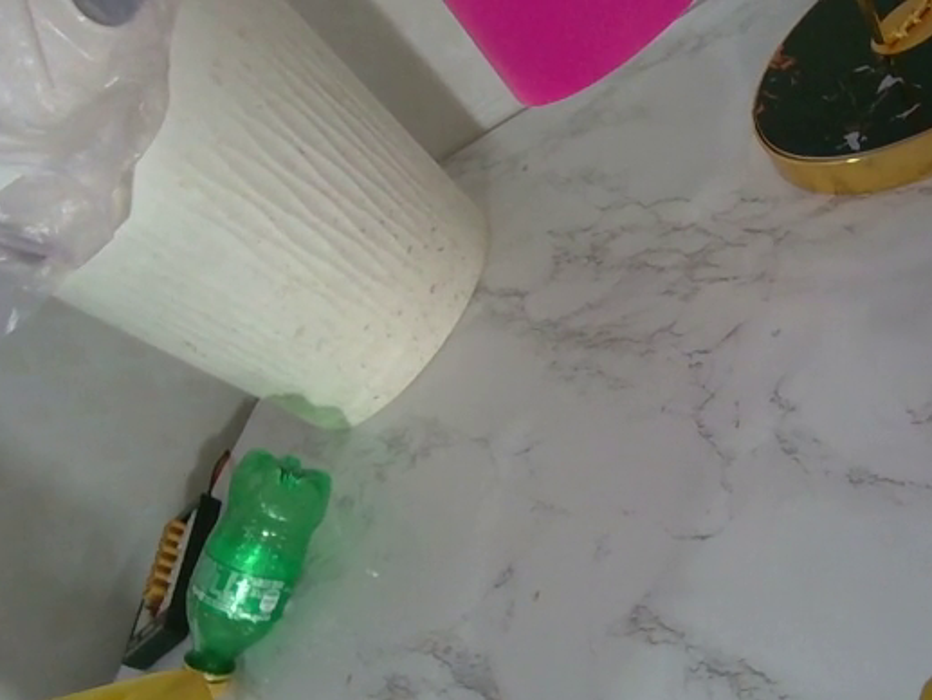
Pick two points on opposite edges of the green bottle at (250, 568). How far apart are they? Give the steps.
Actual size ≈ 5.7 cm
Endpoints: (205, 549), (293, 586)
Size in pixels = √((293 − 205)² + (586 − 549)²) = 95 px
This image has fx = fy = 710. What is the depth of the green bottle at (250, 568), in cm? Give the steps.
Depth = focal length × actual size ÷ size in pixels = 710 × 5.7 ÷ 95 = 42.6 cm
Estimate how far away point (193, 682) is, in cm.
9.1
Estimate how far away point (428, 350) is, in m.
0.497
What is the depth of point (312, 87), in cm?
42.3
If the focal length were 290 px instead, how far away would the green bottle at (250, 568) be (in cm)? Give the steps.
Depth = focal length × actual size ÷ size in pixels = 290 × 5.7 ÷ 95 = 17.4 cm
